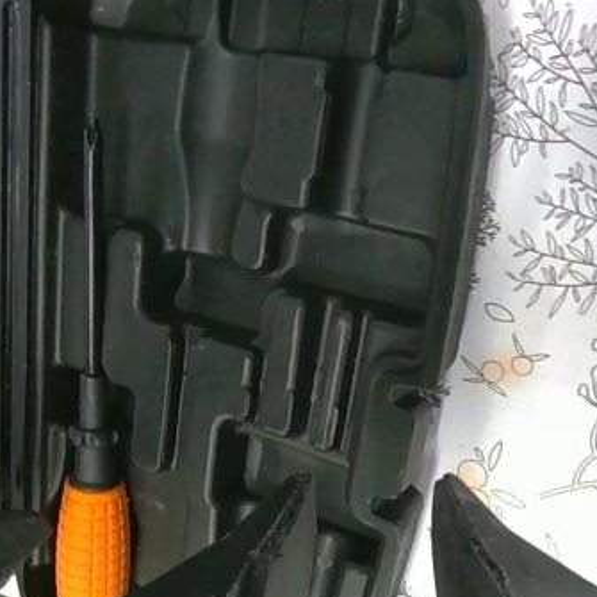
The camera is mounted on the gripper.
Input: If the robot picked up the screwdriver at [93, 533], which way would it have to carry it in the image to reach the thin shaft at [93, 145], down or up?
A. down B. up
Output: B
Input: Tell me if the thin shaft at [93, 145] is on the right or left side of the gripper as shown in the photo.
A. left B. right
Output: A
Input: If the screwdriver at [93, 533] stays put, which way does the case at [294, 114] go to reach it, right or left?
A. right B. left
Output: B
Input: Moving the case at [294, 114] toward the screwdriver at [93, 533]: up or down, as seen in the picture?
A. down B. up
Output: A
